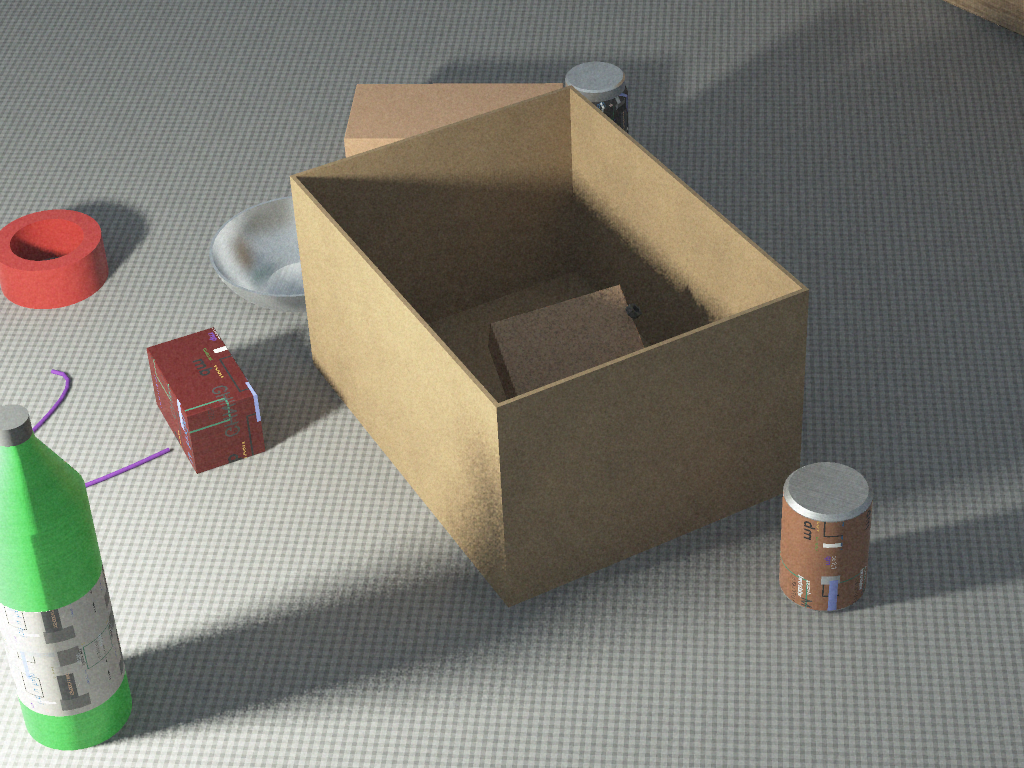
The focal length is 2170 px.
Ranking the box at (206, 400) and the bottle at (55, 597) by depth, the farther comes out as the box.
From the viewpoint of this photo, the can at (825, 536) is 1.78 m away.
In camera coordinates, pixel (729, 271) has a depth of 1.94 m.
The picture puts pixel (15, 479) at a depth of 1.60 m.
The depth of pixel (555, 203) is 2.17 m.
The camera sees pixel (640, 283) at a depth of 2.11 m.
